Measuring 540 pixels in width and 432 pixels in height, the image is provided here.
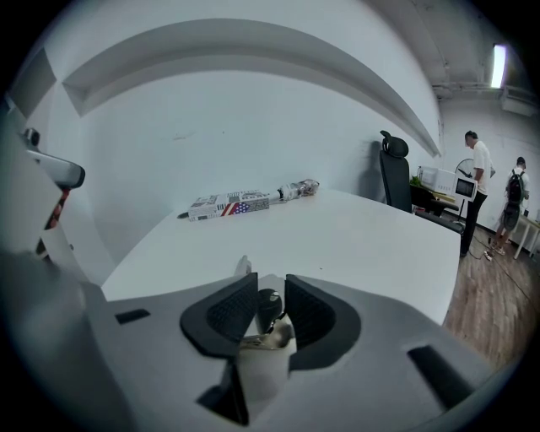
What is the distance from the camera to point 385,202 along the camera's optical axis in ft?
3.271

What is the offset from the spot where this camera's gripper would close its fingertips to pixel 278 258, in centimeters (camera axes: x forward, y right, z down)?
(9.7, 1.9, 2.3)

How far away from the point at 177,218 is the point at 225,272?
332mm

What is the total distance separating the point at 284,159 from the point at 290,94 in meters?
0.323

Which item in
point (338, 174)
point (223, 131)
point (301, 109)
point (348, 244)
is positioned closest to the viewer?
point (348, 244)

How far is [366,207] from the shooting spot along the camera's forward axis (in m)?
0.374

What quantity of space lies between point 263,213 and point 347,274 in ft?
0.910

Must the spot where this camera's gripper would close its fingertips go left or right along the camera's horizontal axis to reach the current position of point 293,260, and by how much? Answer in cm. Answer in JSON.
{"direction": "right", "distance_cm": 4.3}

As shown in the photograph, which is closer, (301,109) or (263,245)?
(263,245)

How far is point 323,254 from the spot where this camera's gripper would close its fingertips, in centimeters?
13.7

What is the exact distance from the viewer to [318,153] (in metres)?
0.606

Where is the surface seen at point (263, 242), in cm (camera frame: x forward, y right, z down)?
(24.8, -1.4, 5.9)

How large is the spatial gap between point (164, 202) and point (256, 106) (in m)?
0.565

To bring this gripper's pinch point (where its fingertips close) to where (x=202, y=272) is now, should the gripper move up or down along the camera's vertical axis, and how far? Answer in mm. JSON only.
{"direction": "down", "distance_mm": 41}

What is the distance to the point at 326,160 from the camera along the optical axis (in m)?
0.637

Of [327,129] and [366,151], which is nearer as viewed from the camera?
[327,129]

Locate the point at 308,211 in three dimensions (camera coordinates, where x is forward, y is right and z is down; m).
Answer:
(0.380, 0.115, -0.005)

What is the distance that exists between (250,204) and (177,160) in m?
0.352

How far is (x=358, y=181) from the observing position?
2.531ft

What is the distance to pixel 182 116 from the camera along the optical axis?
14.43 inches

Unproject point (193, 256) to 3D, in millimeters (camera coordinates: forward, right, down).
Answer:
(212, -146, 82)

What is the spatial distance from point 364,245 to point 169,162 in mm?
668

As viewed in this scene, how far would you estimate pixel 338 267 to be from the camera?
0.172 meters

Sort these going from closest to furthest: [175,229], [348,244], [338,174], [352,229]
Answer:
1. [348,244]
2. [352,229]
3. [175,229]
4. [338,174]

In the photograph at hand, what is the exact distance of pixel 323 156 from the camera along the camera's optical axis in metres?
0.621

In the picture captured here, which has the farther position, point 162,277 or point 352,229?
point 352,229

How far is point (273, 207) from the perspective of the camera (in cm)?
43.3
